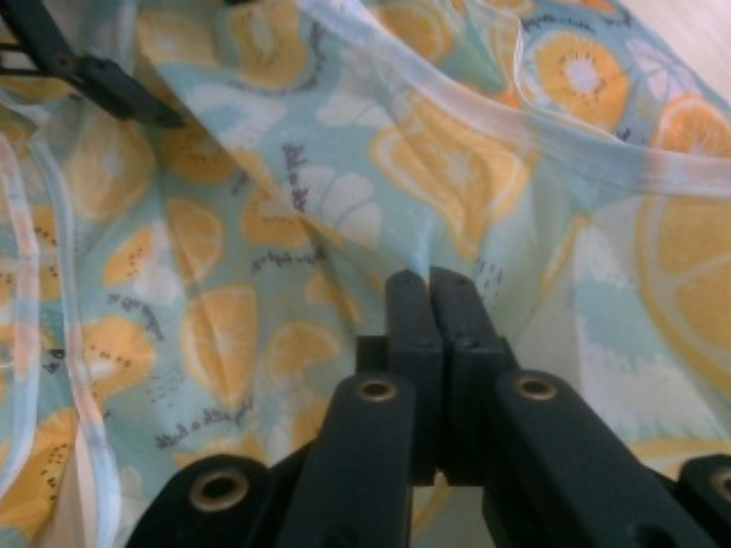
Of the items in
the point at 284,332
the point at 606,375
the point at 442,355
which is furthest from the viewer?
the point at 284,332

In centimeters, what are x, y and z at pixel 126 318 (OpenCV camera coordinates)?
(-9.6, 1.8, 20.3)

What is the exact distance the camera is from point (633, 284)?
18.8 cm

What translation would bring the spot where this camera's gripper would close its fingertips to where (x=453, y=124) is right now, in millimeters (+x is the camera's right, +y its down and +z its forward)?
(23, -66, 84)

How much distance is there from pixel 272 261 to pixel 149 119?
7.7cm

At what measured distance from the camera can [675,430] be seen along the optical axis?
0.169 metres

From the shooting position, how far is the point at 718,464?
5.7 cm

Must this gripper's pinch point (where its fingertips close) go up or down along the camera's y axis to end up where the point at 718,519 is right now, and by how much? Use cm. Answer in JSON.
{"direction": "down", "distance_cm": 1.9}

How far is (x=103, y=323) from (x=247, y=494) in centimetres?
17.1

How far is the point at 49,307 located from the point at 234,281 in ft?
0.238

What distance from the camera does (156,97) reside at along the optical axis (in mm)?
222

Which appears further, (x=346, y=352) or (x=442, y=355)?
(x=346, y=352)

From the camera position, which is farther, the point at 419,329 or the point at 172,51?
the point at 172,51

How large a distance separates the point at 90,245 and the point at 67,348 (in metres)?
0.046

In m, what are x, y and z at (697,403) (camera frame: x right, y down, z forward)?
(0.120, 0.046, 0.174)

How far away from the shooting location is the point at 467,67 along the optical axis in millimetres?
211

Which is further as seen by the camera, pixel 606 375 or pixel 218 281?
pixel 218 281

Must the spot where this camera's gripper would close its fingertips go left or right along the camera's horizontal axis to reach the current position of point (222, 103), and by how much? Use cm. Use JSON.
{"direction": "left", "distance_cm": 6.7}

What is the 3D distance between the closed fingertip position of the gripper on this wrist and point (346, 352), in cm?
8.6

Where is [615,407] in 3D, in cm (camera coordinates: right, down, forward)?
(8.7, 4.7, 17.0)

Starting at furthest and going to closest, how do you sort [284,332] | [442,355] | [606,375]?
[284,332] → [606,375] → [442,355]

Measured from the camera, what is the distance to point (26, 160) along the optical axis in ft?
0.740

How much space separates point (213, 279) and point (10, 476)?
99 millimetres

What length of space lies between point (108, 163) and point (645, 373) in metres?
0.242

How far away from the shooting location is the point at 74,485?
0.176 meters

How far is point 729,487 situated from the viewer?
0.055 metres

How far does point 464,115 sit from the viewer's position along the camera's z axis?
0.648ft
